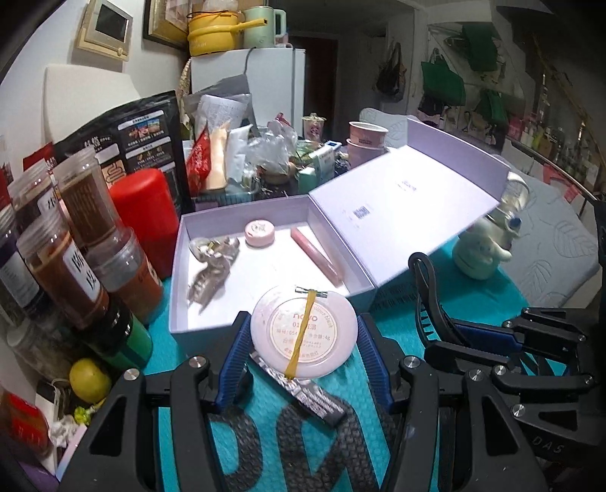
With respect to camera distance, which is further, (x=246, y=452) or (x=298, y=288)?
(x=246, y=452)

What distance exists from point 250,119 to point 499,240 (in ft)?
2.204

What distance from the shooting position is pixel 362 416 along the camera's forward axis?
0.618 ft

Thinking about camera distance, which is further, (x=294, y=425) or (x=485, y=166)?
(x=485, y=166)

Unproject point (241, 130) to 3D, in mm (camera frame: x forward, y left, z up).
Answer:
(433, 129, 270)

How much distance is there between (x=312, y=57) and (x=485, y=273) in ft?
12.799

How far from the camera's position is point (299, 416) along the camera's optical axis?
0.621 ft

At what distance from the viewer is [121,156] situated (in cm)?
26.9

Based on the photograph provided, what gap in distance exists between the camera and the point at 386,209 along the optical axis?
0.303 meters

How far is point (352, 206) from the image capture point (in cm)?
33.4

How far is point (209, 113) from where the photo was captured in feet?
1.603

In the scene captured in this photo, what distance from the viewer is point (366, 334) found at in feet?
0.326

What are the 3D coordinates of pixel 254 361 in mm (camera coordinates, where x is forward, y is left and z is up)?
(225, 50, -112)

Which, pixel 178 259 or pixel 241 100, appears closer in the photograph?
pixel 178 259

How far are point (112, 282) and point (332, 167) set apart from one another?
0.508 m

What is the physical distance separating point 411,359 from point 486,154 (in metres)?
0.315

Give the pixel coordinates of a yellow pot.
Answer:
[212, 32]

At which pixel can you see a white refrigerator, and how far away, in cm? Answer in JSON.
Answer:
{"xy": [274, 84], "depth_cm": 82.8}

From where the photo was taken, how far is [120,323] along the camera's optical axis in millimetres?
180
